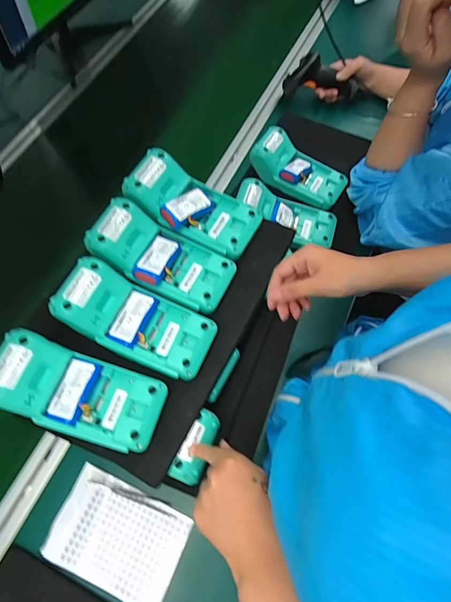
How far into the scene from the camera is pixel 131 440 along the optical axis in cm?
34.8

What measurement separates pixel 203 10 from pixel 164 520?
1.863 m

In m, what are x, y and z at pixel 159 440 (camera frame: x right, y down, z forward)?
(-0.069, 0.145, 0.363)

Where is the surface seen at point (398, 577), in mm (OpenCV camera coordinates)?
(70, 112, 141)

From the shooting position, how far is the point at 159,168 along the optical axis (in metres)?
0.445

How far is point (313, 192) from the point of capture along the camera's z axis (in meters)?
0.622

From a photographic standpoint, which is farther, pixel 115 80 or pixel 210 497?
pixel 115 80

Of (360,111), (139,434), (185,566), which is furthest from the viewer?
(360,111)

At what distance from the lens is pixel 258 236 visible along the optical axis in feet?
1.527

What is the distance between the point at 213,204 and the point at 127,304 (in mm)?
180

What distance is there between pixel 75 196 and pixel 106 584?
0.764 m

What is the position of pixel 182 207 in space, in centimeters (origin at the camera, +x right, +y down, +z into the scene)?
(-5.4, -11.8, 44.0)

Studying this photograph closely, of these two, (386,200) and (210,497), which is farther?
(386,200)

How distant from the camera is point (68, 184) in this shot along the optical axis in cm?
82.9

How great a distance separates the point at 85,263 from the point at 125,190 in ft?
0.362

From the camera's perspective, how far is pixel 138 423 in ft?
1.161

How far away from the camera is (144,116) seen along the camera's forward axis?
4.028 feet

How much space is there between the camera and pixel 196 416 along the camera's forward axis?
15.30 inches

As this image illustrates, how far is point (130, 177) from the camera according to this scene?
43.6cm

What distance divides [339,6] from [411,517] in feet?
3.739

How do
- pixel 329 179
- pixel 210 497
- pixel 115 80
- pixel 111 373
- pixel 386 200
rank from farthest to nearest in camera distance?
pixel 115 80
pixel 329 179
pixel 386 200
pixel 111 373
pixel 210 497

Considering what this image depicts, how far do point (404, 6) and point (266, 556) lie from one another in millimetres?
541

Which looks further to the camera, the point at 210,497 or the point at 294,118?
the point at 294,118
